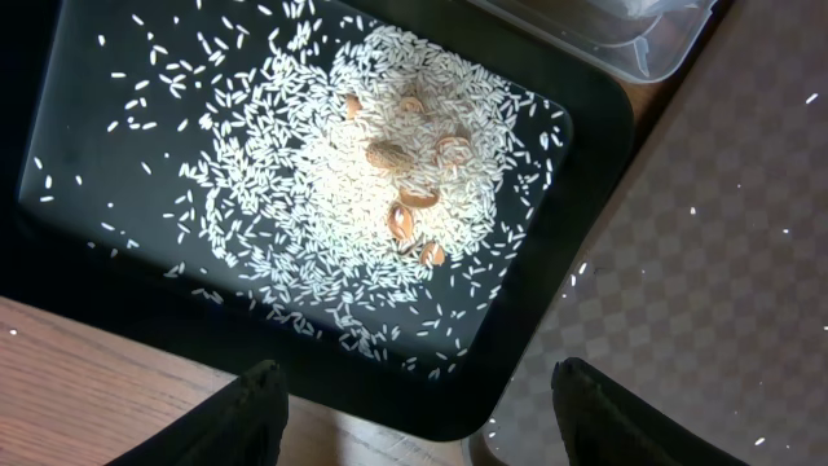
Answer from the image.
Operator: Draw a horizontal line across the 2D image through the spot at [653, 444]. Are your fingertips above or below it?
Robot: In the 2D image, the fingertips are above the spot at [653, 444].
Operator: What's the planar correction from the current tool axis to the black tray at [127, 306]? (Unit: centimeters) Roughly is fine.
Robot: Shift 14 cm left and 5 cm down.
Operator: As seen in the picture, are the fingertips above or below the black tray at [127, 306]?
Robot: In the picture, the fingertips are below the black tray at [127, 306].
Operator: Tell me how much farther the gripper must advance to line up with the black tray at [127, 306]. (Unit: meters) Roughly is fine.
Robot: 0.10 m.
